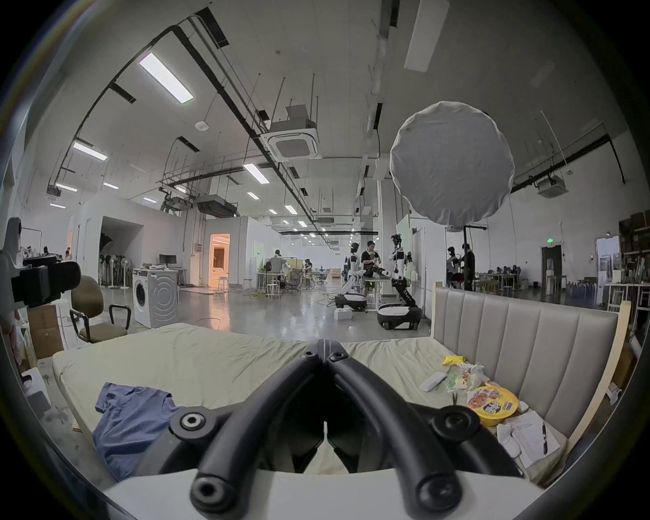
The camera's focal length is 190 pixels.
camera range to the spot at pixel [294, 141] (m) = 3.087
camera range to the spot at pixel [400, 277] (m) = 2.783
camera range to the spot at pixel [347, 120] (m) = 4.577
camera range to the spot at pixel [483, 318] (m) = 0.626
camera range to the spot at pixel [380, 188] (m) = 6.137
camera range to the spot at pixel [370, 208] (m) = 7.196
